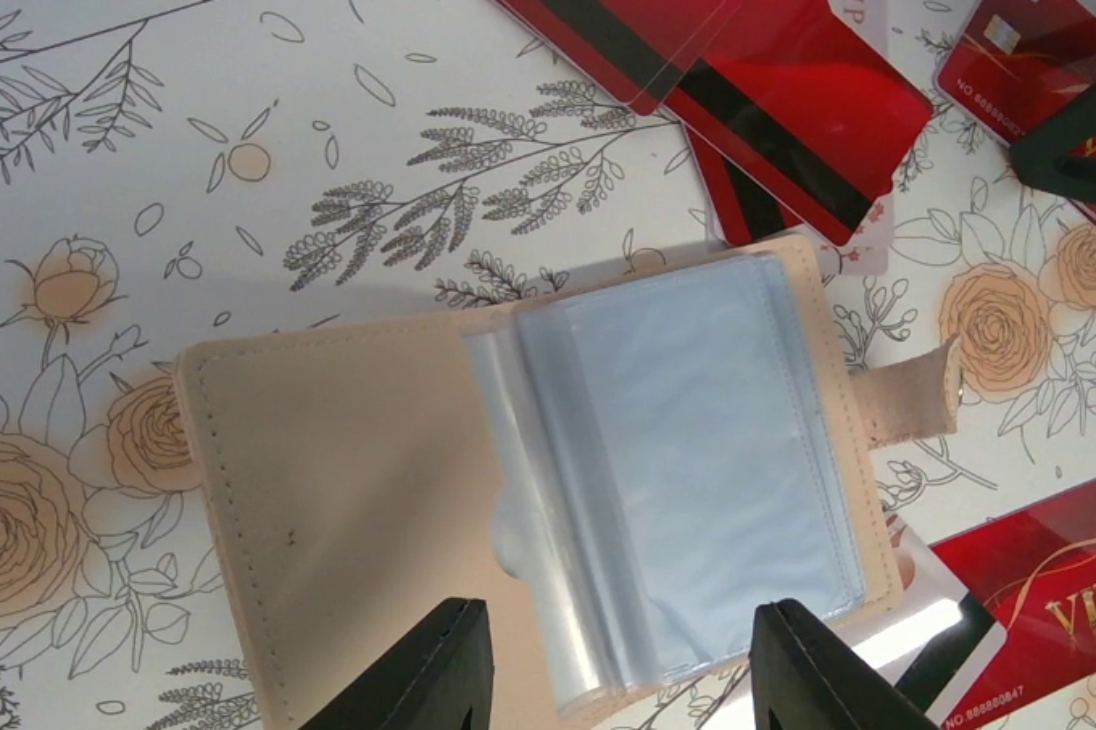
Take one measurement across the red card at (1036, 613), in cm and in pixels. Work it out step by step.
Real size ≈ 5.4 cm
Edges: (998, 519), (1066, 686)
Size in the image = √((1066 - 998)² + (686 - 519)²) = 180 px
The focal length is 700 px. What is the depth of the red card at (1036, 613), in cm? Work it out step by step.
Depth = focal length × real size / size in the image = 700 × 5.4 / 180 = 21.0 cm
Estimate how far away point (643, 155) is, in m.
0.184
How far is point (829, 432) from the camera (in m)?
0.185
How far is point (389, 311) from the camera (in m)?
0.169
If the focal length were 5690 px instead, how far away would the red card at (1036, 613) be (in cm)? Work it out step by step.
Depth = focal length × real size / size in the image = 5690 × 5.4 / 180 = 170.7 cm
